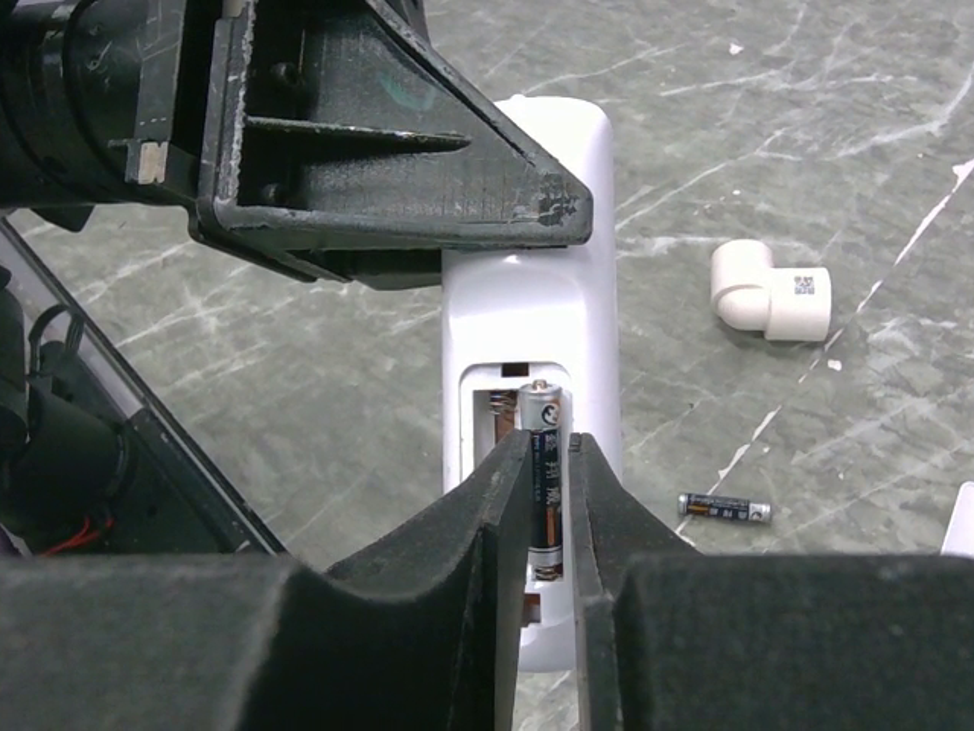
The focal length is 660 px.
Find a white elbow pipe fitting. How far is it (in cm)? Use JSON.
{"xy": [773, 300], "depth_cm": 32.7}
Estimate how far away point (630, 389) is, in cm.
34.9
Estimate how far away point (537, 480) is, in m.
0.15
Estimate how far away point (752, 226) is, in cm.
39.2
